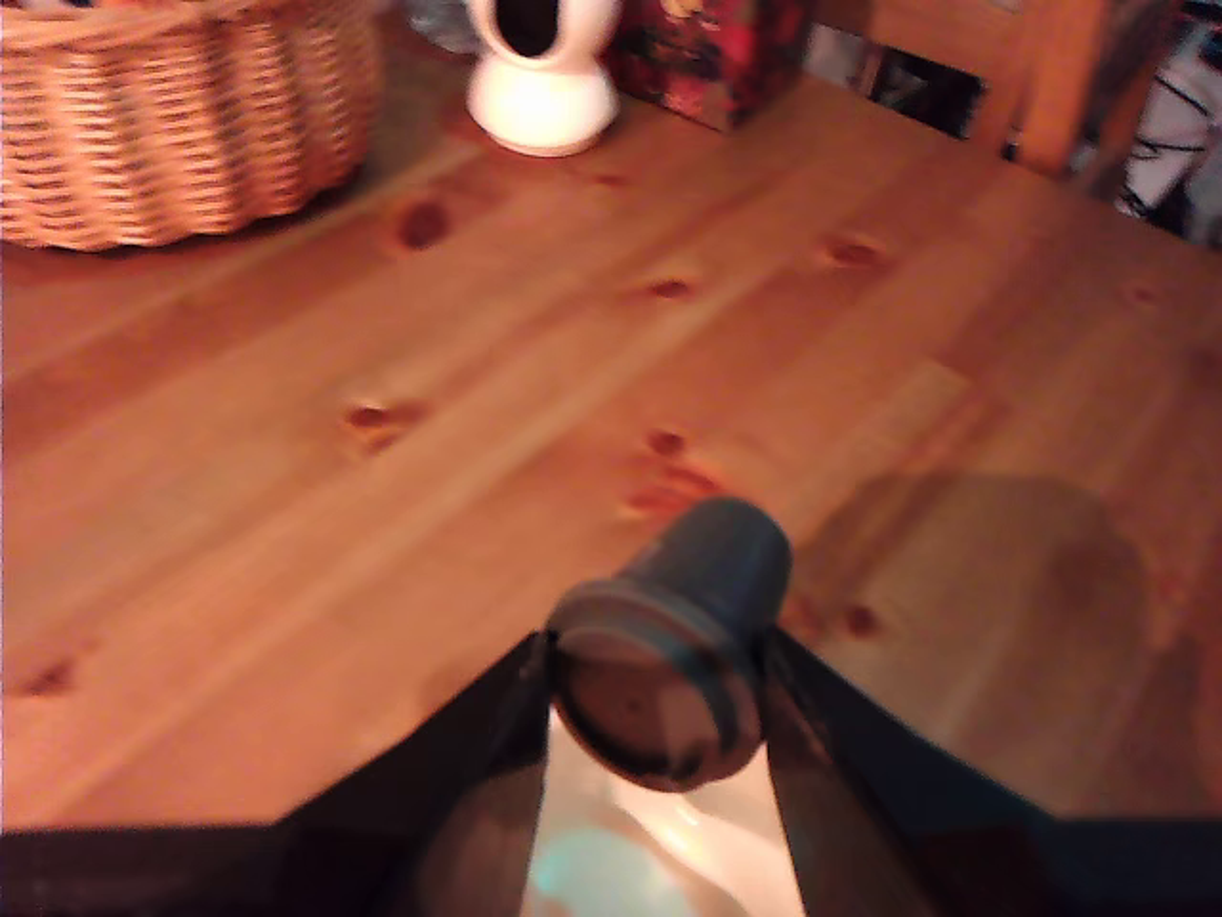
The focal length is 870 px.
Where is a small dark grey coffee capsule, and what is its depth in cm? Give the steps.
Pixel: (673, 625)
Endpoints: (549, 620), (762, 655)
Size in the image = sqrt((762 - 549)^2 + (655 - 620)^2) = 216 px
Real size ≈ 3.1 cm
Distance from the camera = focal length * real size / size in the image = 870 * 3.1 / 216 = 12.5 cm
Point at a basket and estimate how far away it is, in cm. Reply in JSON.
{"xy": [170, 115], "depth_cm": 36.5}
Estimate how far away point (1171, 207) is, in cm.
127.6
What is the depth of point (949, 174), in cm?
52.1
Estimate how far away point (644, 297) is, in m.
0.43
